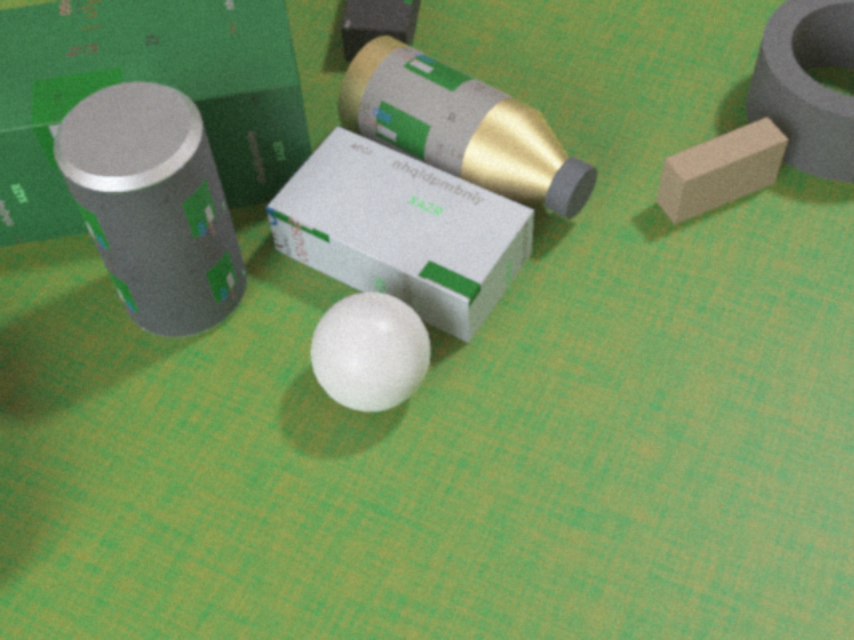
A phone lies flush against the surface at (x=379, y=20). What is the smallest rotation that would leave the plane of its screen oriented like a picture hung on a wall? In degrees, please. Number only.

90

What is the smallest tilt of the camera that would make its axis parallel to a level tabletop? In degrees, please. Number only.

56

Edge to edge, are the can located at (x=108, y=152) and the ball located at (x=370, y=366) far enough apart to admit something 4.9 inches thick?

No

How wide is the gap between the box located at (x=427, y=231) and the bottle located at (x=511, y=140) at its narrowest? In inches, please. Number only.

0.2

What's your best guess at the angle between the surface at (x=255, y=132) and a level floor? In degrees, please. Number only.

90

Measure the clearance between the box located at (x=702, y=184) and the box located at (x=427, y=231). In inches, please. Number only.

3.1

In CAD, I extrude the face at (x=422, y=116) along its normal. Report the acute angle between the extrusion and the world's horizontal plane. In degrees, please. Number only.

47

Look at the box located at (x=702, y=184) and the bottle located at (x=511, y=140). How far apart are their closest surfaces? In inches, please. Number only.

1.4

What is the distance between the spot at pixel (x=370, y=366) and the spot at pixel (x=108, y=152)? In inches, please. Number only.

5.8

